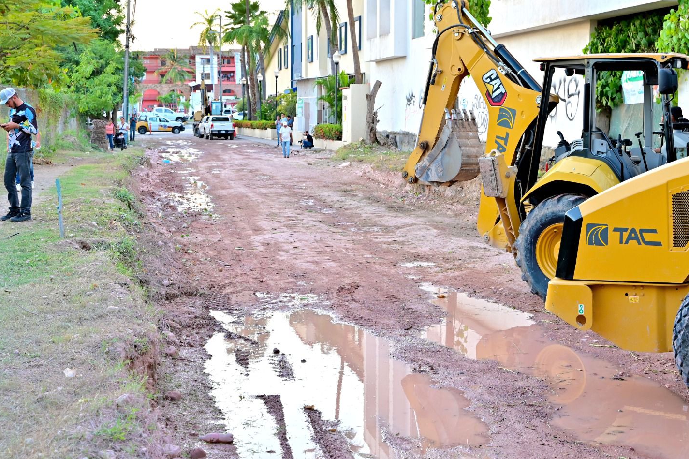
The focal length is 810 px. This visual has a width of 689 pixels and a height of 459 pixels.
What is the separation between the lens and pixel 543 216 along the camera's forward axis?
8625mm

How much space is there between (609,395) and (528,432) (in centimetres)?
111

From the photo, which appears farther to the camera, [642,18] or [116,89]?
[116,89]

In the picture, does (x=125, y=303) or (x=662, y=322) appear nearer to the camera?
(x=662, y=322)

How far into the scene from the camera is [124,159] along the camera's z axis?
27715 millimetres

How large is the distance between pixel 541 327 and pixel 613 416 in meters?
2.44

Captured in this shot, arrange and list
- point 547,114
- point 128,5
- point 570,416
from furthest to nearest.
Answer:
point 128,5 > point 547,114 > point 570,416

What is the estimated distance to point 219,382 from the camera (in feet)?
22.6

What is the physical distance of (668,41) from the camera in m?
14.9

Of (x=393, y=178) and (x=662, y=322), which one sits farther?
(x=393, y=178)

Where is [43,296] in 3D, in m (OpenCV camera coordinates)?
(-2.88, 0.64, 7.70)

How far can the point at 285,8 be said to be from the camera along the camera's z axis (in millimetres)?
49406

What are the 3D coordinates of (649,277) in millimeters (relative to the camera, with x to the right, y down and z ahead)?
(2247, 357, 5989)

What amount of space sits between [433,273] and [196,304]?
343cm

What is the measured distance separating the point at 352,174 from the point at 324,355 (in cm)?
1850

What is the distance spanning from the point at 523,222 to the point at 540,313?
1.04 meters

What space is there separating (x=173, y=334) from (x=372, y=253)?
505 cm

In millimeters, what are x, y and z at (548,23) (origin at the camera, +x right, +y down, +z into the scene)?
(4699, -4733, 18632)

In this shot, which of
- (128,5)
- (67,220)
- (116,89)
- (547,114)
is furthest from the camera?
(128,5)

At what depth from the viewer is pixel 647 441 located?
218 inches

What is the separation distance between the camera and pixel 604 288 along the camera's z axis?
20.4 feet

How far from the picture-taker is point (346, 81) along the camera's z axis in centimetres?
4092

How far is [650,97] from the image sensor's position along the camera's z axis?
323 inches
